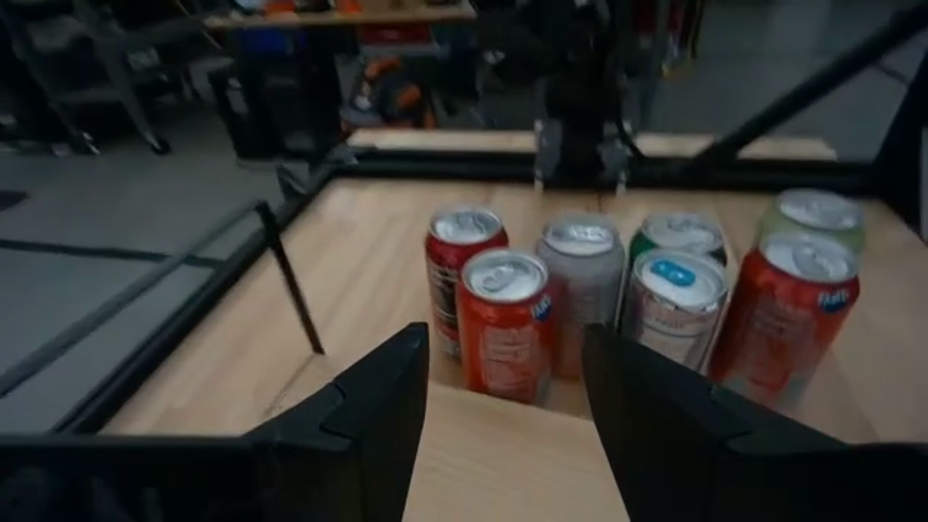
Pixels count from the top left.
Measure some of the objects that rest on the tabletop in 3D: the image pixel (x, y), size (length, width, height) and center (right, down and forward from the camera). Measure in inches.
1. red soda can: [508, 326]; [2.4, 2.0, 4.9]; [1.3, 2.5, 12.9] in

